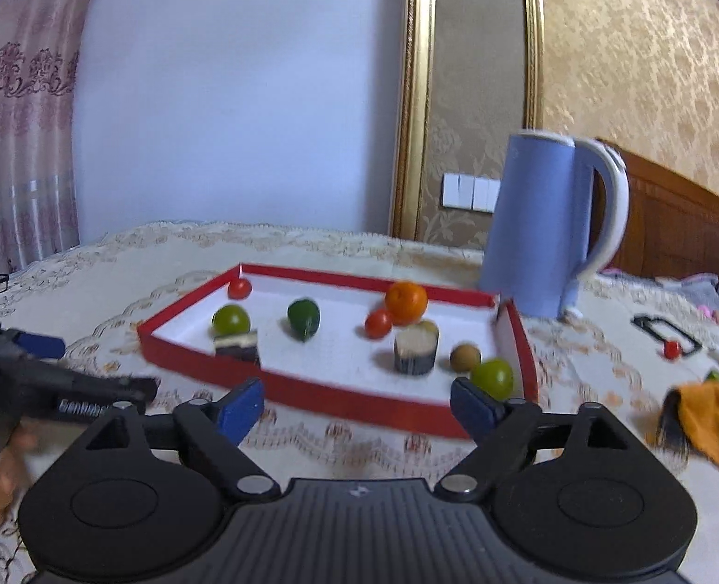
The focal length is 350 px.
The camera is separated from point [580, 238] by 359 mm.
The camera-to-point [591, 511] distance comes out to 40 mm.
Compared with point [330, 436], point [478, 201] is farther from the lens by 694 mm.
